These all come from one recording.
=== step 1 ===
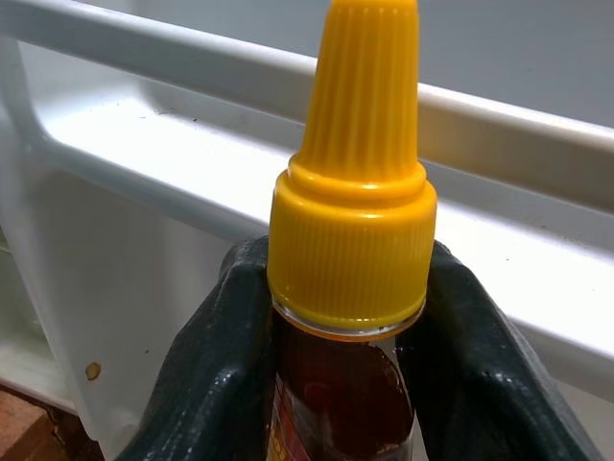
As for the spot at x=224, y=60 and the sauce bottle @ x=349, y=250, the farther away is the spot at x=224, y=60.
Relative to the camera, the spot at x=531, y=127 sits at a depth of 74 mm.
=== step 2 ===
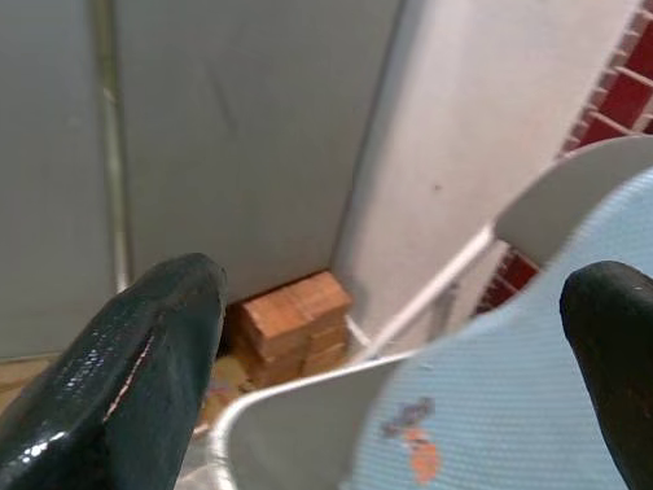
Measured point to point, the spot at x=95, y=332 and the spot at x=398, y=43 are 783 mm apart.
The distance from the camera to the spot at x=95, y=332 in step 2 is 69 mm.
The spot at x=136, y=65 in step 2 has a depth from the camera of 552 mm.
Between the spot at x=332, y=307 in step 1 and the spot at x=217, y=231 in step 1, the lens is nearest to the spot at x=332, y=307 in step 1.
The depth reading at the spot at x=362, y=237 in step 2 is 965 mm.
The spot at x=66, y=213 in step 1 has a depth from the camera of 178 mm.
